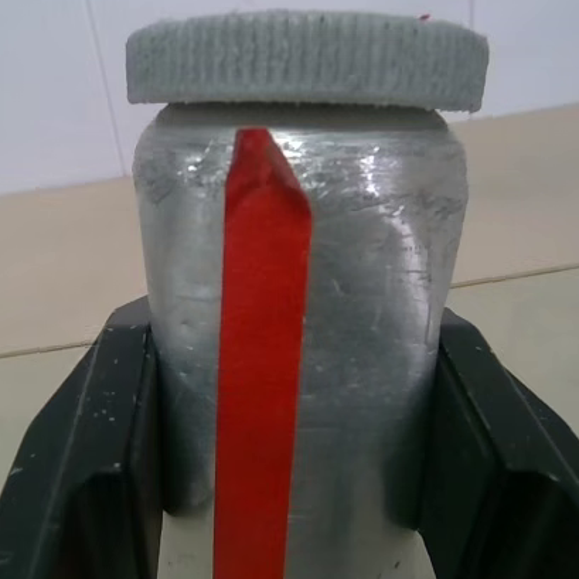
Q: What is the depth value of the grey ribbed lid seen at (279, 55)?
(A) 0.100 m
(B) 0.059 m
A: B
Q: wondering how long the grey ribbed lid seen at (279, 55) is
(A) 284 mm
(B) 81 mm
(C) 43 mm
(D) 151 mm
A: C
